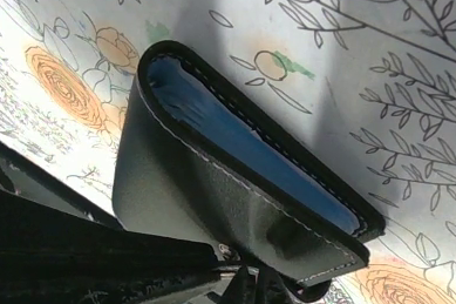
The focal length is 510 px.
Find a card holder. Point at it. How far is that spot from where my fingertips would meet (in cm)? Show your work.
Where the fingertips would meet: at (257, 276), depth: about 14.9 cm
Card holder: at (223, 183), depth: about 12.8 cm
Ahead = object depth - fingertip depth = 12.8 - 14.9 = -2.1 cm
Right of the fingertips: about -0.9 cm
Down from the fingertips: about -2.6 cm
Total distance = sqrt(ahead^2 + right^2 + down^2) = sqrt((-2.1)^2 + (-0.9)^2 + (-2.6)^2) = 3.5 cm
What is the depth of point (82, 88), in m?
0.183
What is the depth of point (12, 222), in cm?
10.9
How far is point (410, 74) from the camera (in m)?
0.091
